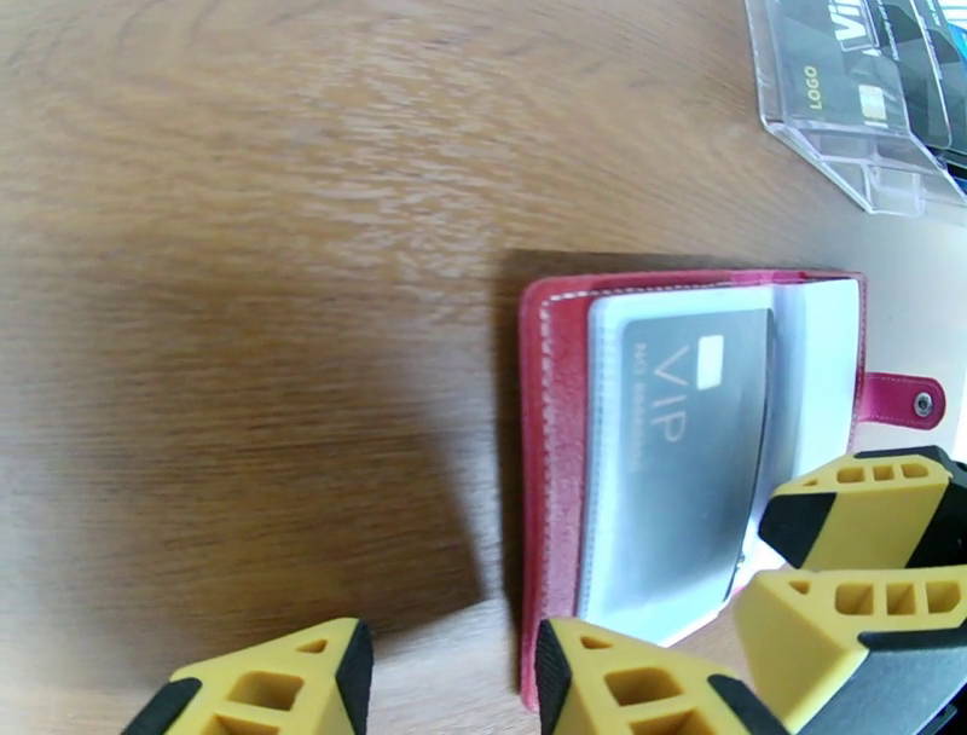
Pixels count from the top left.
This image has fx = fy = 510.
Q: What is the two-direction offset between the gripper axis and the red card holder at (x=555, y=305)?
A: The gripper should go 13 millimetres to the right and 57 millimetres up.
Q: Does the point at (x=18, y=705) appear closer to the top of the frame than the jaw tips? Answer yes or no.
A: No.
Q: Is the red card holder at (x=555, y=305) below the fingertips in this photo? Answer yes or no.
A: No.
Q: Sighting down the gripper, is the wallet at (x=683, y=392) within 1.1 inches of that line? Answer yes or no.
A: No
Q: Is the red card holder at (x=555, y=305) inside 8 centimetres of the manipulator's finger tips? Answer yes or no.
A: Yes
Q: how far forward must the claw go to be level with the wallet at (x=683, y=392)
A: About 29 millimetres, forward only.
